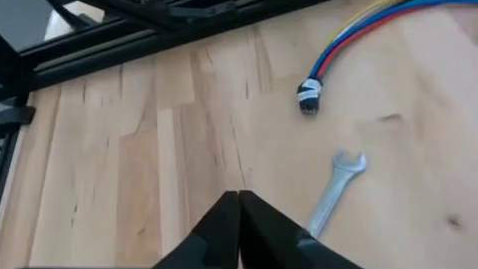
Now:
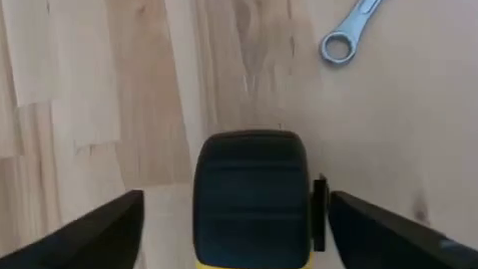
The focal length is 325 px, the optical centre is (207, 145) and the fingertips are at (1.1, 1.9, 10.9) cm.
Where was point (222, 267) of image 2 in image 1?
out of view
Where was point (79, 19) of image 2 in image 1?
[93, 233]
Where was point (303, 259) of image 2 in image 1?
out of view
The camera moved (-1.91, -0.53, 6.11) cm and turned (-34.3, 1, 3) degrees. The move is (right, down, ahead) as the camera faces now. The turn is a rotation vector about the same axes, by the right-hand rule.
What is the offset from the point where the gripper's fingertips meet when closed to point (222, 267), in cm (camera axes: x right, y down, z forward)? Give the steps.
Match in image 1: out of view, so can't triangulate
Estimated depth ~ 12.8 cm
Right of the camera = (x - centre x) * depth / focal length = (222 - 207) * 12.8 / 325 = 0.6 cm
Down from the camera = (y - centre y) * depth / focal length = (267 - 145) * 12.8 / 325 = 4.8 cm
From the fingertips = (right, down, depth) - fingertips = (0.6, 4.8, 12.8) - (1.1, 1.9, 10.9) = (-0.5, 2.9, 1.9) cm
Between the fingers? no
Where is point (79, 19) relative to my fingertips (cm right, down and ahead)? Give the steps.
Match in image 1: (93, 233)
Lens distortion: small
Corrected for the turn = (93, 233) rotated by (34.3, -1, -3) degrees = (84, 39)
Disparity in y = 39 - 19 = 20 px
Pixels from centre = 39 - 145 = -106 px
Depth = (focal length * move down - pixels from centre * move ahead) / disparity = (325 * (-0.53) - (-106) * 6.11) / 20 = (-172.25 - (-647.66)) / 20 = 475.41 / 20 = 23.8 cm
Right of the camera = (x - centre x) * depth / focal length = (79 - 207) * 23.8 / 325 = -9.4 cm
Down from the camera = (y - centre y) * depth / focal length = (19 - 145) * 23.8 / 325 = -9.2 cm
From the fingertips = (right, down, depth) - fingertips = (-9.4, -9.2, 23.8) - (1.1, 1.9, 10.9) = (-10.5, -11.1, 12.9) cm
Between the fingers? no
